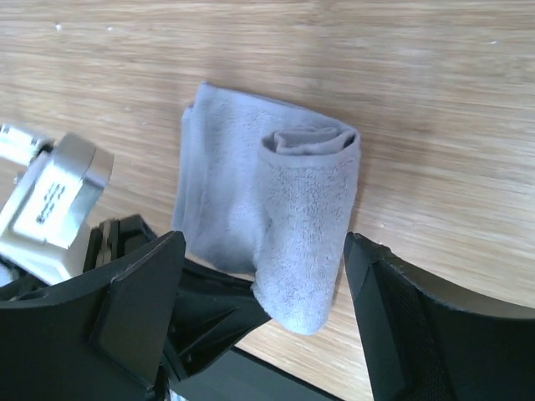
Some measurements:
distance from fingertips to the light grey towel located at (x=270, y=166) (metres) = 0.05
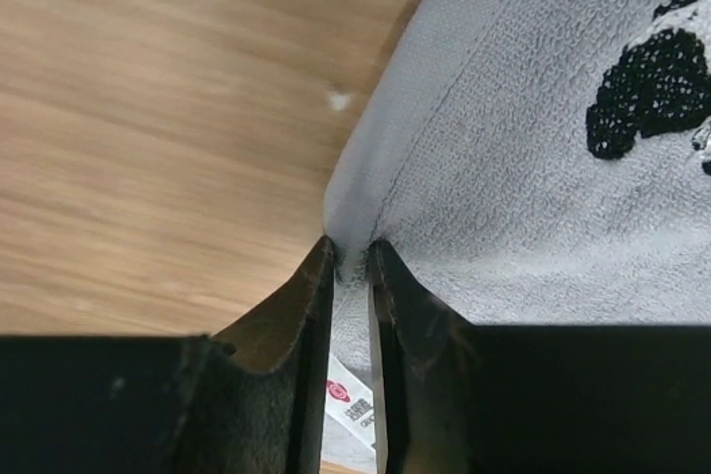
distance from fingertips to the light grey towel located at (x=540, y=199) (metres) = 0.05
